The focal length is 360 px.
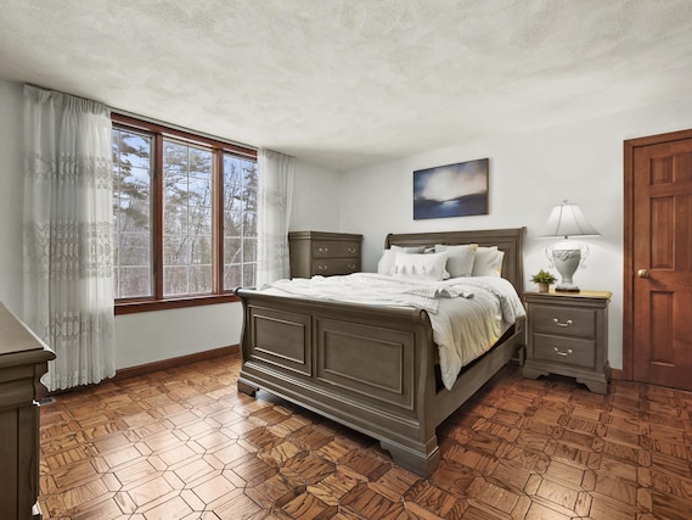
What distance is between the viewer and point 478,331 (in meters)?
2.34

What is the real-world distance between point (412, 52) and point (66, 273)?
3.07 meters

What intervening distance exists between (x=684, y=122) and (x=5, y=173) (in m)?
5.37

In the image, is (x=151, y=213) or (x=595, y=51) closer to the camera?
(x=595, y=51)

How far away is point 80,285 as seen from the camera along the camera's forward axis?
2954mm

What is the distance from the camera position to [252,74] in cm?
259

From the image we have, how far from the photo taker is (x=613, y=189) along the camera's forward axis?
126 inches

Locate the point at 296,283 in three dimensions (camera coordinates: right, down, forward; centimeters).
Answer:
(-42, 20, 304)

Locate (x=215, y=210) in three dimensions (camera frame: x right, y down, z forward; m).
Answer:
(-1.47, -0.56, 4.08)

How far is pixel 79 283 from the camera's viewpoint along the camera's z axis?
116 inches

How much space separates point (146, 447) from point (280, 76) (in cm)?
257

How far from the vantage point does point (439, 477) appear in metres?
1.81

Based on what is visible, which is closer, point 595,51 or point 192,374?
point 595,51

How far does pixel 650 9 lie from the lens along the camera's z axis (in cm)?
184

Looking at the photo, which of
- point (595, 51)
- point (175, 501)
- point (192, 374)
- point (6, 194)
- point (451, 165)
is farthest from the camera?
point (451, 165)

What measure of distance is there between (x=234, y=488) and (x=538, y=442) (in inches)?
68.1

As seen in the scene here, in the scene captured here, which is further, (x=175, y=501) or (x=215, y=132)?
(x=215, y=132)

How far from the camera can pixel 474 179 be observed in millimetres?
4043

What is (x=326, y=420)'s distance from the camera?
245 centimetres

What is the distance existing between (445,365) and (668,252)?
8.12ft

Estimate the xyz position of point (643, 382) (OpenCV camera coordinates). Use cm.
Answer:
(258, 106, 305)

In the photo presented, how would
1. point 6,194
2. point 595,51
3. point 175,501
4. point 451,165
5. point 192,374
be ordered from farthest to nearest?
point 451,165, point 192,374, point 6,194, point 595,51, point 175,501

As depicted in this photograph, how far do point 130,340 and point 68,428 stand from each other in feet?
3.48
